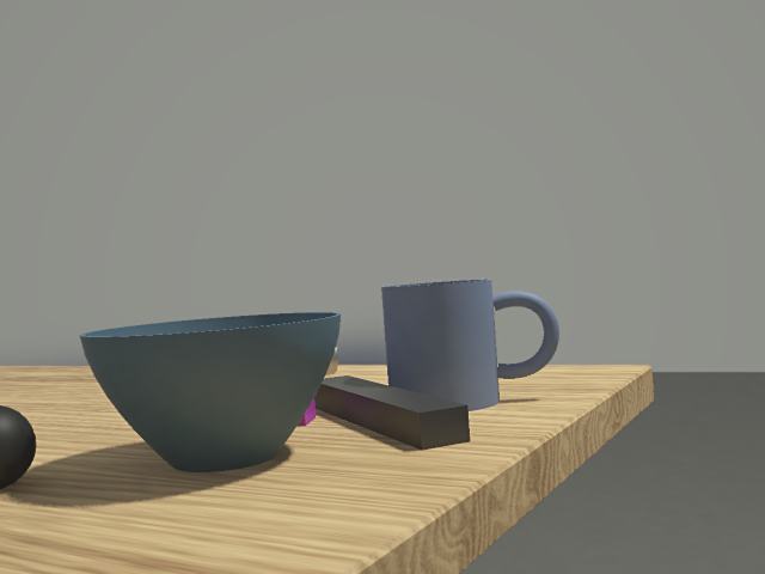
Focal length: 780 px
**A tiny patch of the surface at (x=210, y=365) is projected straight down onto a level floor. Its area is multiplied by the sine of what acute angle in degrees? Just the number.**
19

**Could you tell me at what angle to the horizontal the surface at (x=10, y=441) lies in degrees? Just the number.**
78

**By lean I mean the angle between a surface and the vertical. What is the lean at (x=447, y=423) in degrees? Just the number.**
0

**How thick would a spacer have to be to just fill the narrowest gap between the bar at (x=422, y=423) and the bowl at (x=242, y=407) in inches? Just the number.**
1.5

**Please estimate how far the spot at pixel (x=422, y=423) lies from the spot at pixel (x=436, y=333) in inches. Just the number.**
3.9

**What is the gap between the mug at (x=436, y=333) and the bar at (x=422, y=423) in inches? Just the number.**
0.3

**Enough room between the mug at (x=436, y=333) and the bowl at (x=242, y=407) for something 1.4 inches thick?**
Yes

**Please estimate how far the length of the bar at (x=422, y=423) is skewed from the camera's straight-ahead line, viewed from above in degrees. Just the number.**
24

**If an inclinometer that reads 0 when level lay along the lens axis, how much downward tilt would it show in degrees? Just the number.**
1

